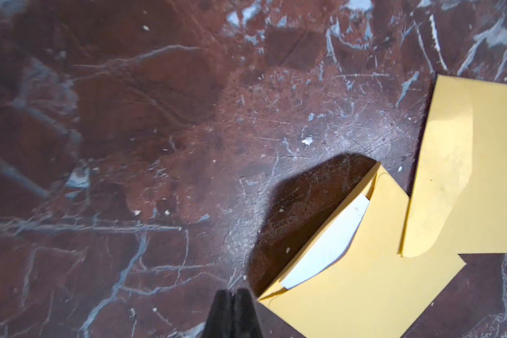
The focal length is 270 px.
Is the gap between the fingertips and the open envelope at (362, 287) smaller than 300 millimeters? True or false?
true
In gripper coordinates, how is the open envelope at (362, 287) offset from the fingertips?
Go 0.088 meters to the right, 0.073 meters down and 0.062 meters forward.
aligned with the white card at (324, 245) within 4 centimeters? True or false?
false
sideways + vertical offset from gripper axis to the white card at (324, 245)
The in-plane displacement from the gripper axis to the white card at (324, 245) amounts to 0.057 meters to the right and 0.037 meters down.
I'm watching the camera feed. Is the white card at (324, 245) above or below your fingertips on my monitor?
In the picture, the white card at (324, 245) is above the fingertips.
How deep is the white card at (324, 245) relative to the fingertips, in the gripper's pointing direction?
Around 0.063 meters to go.
